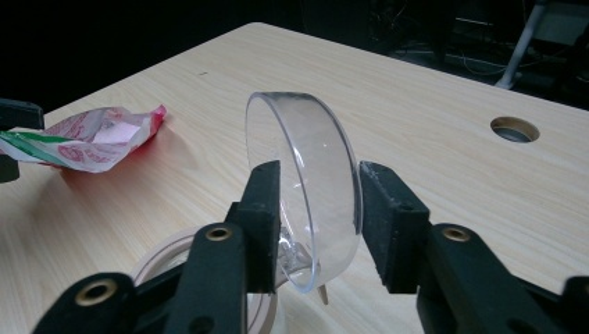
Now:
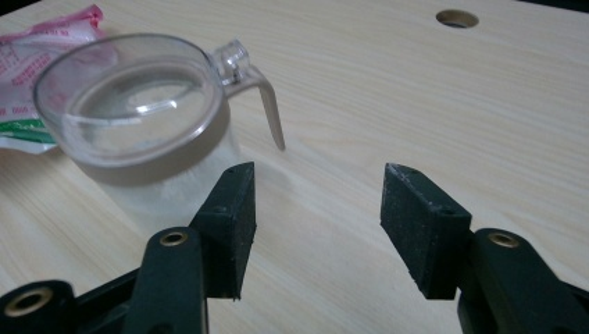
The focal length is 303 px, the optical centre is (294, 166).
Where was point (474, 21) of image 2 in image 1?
[533, 132]
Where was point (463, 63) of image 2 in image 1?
[522, 189]
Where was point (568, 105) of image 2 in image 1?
out of view
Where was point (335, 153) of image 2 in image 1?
[379, 298]
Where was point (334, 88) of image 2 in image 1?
hidden
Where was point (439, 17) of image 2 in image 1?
[494, 123]
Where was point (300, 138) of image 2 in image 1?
[343, 273]
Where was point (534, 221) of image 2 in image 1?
out of view
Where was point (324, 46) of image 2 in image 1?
[371, 155]
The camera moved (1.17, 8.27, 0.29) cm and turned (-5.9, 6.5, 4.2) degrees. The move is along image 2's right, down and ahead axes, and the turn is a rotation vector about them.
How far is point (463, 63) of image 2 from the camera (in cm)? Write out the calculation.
In image 1: (522, 189)
Lens distortion: small
Corrected for the turn = (522, 189) rotated by (5.9, -6.5, -4.2) degrees = (472, 143)
Disparity in y = 143 - 63 = 80 px
Pixels from centre = 143 - 166 = -23 px
Depth = (focal length * move down - pixels from centre * move ahead) / disparity = (303 * 8.27 - (-23) * 0.29) / 80 = (2505.81 - (-6.67)) / 80 = 2512.48 / 80 = 31.4 cm
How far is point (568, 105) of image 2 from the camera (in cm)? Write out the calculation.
In image 1: out of view, so can't triangulate
Depth by eye ~ 26.5 cm
